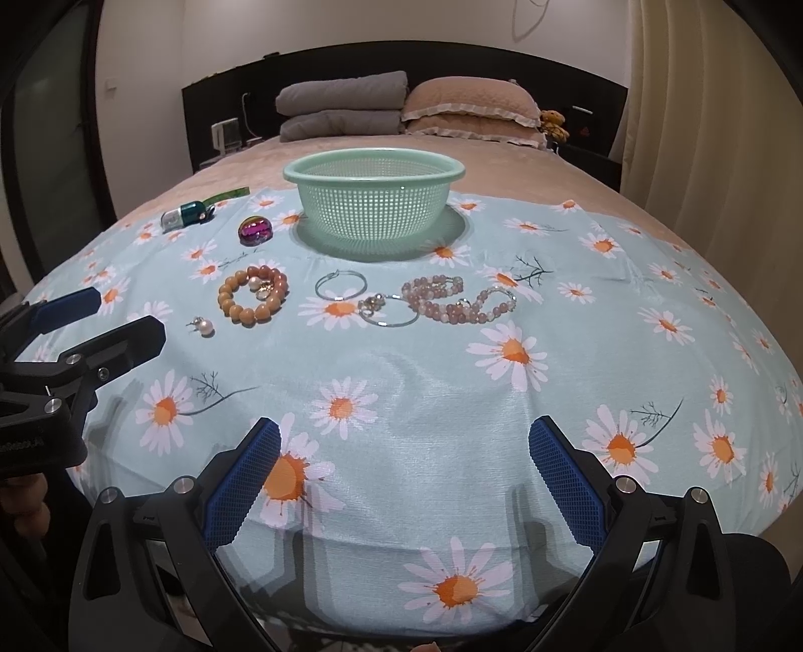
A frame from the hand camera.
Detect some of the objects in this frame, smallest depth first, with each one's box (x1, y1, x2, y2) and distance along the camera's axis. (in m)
pearl earring: [187, 316, 214, 337]; 0.204 m
silver bangle: [358, 293, 420, 328]; 0.234 m
pink bead bracelet: [401, 275, 516, 324]; 0.251 m
orange bead bracelet: [218, 265, 288, 327]; 0.254 m
green plastic basket: [284, 148, 465, 241]; 0.255 m
purple round tin: [238, 216, 273, 246]; 0.322 m
pink pillow: [401, 77, 541, 127]; 1.080 m
folded gray blanket: [276, 71, 408, 117]; 1.092 m
folded gray blanket: [280, 109, 401, 142]; 1.179 m
pink pillow: [406, 114, 546, 149]; 1.199 m
teddy bear: [540, 110, 570, 144]; 1.297 m

